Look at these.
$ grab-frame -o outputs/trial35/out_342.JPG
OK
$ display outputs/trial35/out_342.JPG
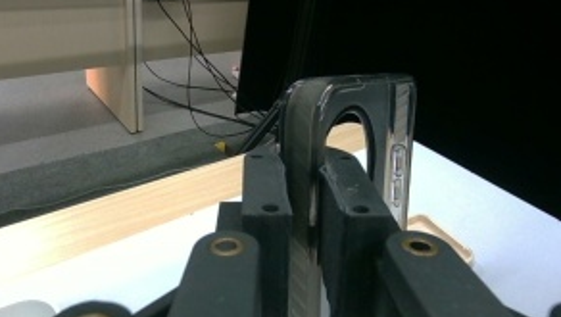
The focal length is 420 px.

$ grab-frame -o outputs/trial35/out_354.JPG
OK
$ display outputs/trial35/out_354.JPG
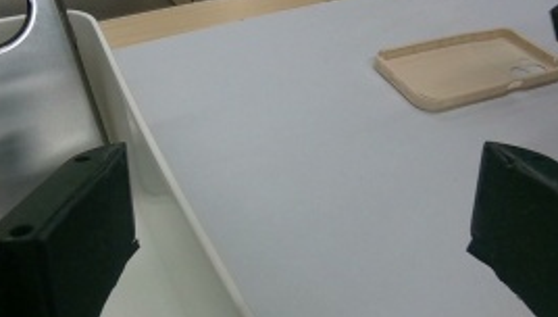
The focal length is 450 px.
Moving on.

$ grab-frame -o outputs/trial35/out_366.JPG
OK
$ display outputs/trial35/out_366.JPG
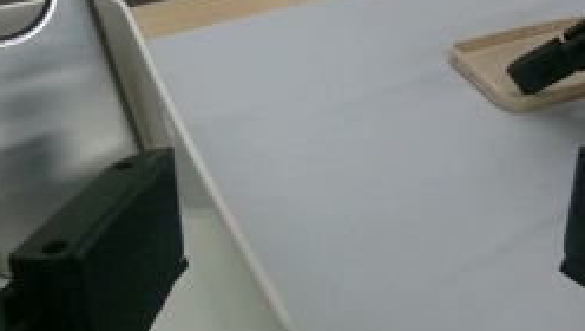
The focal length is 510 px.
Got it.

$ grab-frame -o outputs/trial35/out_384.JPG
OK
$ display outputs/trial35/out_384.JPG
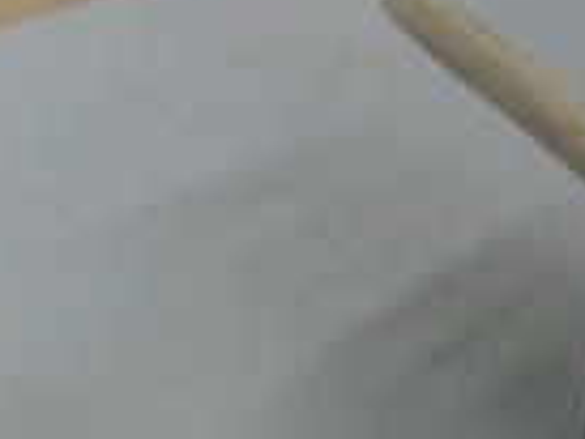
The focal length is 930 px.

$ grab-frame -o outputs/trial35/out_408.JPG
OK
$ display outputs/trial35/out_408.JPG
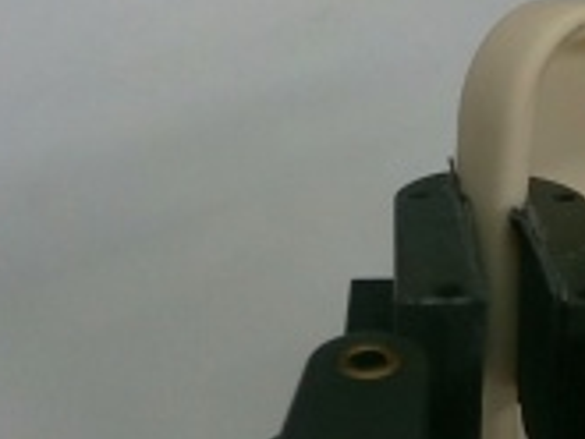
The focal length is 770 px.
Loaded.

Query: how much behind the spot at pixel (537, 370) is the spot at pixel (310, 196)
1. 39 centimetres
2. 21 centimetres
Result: 2.
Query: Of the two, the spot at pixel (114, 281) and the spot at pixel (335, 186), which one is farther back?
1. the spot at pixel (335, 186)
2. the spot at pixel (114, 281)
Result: 1.
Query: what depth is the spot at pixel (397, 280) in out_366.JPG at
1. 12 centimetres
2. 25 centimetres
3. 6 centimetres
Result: 2.
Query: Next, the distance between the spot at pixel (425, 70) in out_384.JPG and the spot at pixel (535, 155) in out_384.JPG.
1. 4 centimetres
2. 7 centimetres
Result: 2.
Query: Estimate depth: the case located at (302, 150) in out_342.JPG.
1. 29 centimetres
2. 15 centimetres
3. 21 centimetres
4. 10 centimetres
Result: 4.
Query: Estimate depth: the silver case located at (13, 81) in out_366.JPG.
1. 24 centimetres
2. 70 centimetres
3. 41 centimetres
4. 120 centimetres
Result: 1.
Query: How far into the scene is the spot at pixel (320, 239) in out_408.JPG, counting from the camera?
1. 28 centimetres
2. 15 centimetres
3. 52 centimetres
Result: 1.
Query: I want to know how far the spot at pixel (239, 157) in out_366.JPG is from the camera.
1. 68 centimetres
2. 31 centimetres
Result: 2.
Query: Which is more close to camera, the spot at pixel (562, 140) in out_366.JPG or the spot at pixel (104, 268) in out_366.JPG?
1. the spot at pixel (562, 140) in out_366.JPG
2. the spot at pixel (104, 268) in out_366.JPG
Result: 2.
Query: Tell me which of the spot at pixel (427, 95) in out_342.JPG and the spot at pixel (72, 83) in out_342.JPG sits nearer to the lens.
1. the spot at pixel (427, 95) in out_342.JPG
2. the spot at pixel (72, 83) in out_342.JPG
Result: 1.
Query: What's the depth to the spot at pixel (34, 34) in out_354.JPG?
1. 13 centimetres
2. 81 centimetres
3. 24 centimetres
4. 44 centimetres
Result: 3.
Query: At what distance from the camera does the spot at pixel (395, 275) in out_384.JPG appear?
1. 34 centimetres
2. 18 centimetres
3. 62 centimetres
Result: 1.
